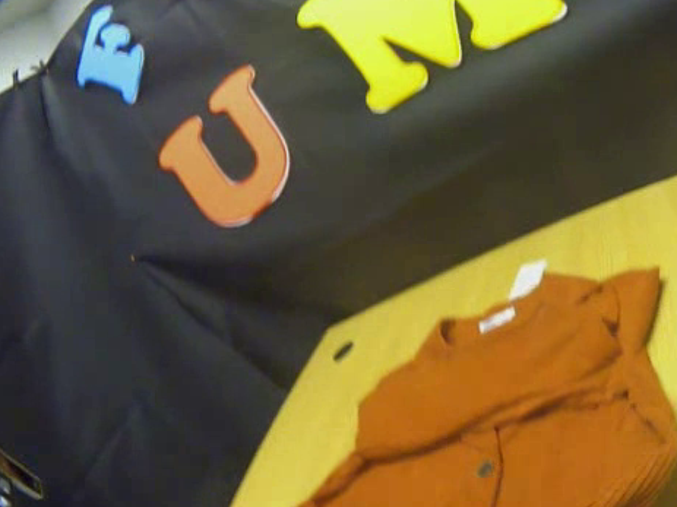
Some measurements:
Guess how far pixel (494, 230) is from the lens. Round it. 82 centimetres
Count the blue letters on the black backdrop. There is one blue letter on the black backdrop.
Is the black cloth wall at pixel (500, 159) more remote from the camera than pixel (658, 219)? Yep
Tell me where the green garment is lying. The garment is rusty orange rather than green, and it is lying on the light wooden surface.
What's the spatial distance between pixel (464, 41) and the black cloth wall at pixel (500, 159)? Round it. 24 centimetres
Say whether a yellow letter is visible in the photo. Yes, a yellow letter is visible near the top.
